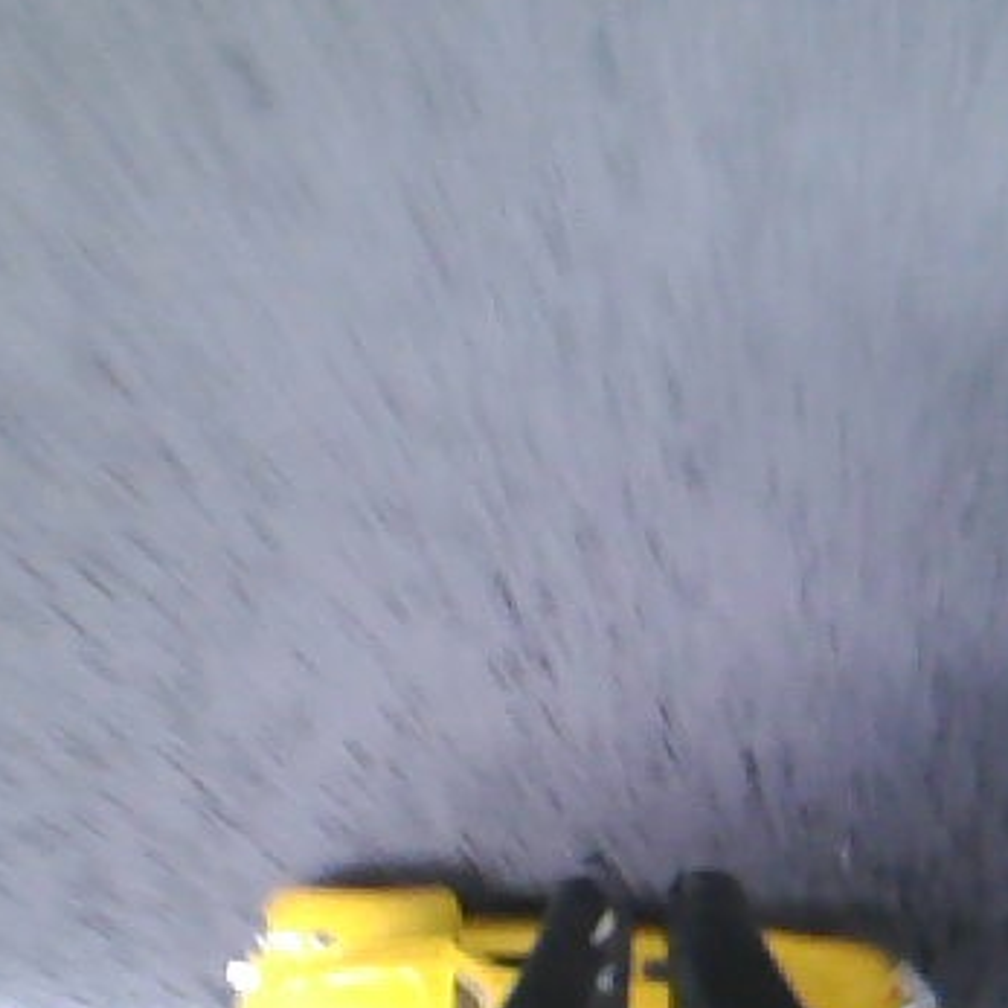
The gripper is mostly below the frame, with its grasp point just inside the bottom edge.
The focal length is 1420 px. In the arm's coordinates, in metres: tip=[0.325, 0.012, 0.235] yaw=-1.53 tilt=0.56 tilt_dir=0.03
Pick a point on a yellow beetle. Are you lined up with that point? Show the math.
Yellow beetle: at (367, 989)
Where the gripper would land: (631, 932)
Gap right in the picture ~ -0.038 m
Gap up in the picture ~ -0.005 m
Picture right, in the arm's axes = (cos(yaw), sin(yaw)) = (cos(-1.53), sin(-1.53)) = (0.041, -0.999)
Picture up, in the arm's axes = (-sin(yaw), cos(yaw)) = (0.999, 0.041)
Move = gap right * picture right + gap up * picture up = -0.038 * (0.041, -0.999) + (-0.005) * (0.999, 0.041) = (-0.007, 0.038) m
New position = tip + move = (0.325, 0.012) + (-0.007, 0.038) = (0.318, 0.050) m
Length of the move = sqrt((-0.007)**2 + 0.038**2) = 0.039 m
Lined up (within 0.02 m)? 0.039 >= 0.02, so no
